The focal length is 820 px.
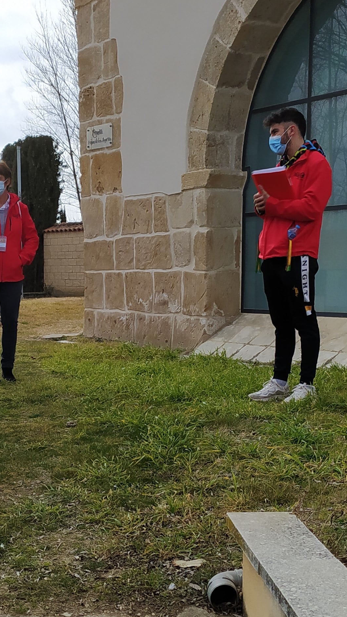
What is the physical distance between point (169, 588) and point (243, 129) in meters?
6.32

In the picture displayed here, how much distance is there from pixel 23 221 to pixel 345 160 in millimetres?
2886

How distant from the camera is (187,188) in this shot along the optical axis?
8231 millimetres

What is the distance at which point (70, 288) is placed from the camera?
69.4 ft

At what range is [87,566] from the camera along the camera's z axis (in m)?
2.75

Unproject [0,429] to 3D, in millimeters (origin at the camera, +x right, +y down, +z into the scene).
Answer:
(-1035, 726, 4791)

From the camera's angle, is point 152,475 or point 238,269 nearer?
point 152,475

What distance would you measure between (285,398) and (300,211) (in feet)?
3.83

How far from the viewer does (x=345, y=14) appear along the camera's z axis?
24.6 ft

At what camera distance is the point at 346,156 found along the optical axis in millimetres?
7452

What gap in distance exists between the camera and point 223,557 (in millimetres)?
2782

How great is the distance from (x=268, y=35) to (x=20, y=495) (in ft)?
18.7

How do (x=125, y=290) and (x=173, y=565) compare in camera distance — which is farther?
(x=125, y=290)

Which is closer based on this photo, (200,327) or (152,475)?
(152,475)

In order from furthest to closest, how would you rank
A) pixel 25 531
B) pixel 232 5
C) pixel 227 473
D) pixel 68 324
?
pixel 68 324
pixel 232 5
pixel 227 473
pixel 25 531

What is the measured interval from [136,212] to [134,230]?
18 centimetres

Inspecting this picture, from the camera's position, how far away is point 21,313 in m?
13.9

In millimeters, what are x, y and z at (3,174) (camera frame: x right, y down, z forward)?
(-1341, -1044, 6520)

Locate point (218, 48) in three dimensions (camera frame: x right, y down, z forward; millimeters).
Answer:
(395, -2378, 7999)

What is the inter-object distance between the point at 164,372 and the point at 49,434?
1941 mm

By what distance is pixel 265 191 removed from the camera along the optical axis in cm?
514

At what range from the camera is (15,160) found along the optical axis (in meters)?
25.3

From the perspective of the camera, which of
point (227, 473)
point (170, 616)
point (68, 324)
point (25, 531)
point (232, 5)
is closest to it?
point (170, 616)
